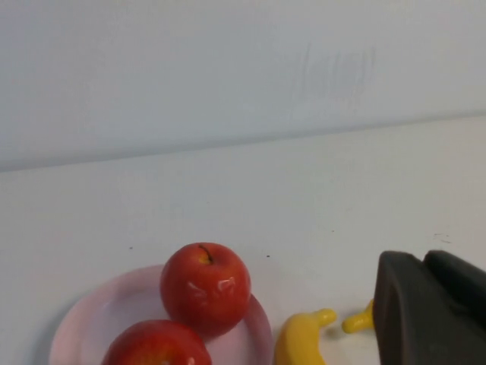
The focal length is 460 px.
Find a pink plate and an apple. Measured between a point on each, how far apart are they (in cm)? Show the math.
Pink plate: at (125, 300), depth ≈ 44.7 cm
Apple: at (205, 277), depth ≈ 36.9 cm
Difference in the image plane ≈ 9.1 cm
Depth difference = 44.7 − 36.9 = 7.8 cm
Distance = √(difference in the image plane² + depth difference²) = √(9.1² + 7.8²) = 12.0 cm
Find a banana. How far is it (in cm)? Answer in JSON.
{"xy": [298, 341], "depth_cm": 36.3}
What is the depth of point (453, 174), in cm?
64.5
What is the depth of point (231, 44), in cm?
63.3
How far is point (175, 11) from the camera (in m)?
0.585
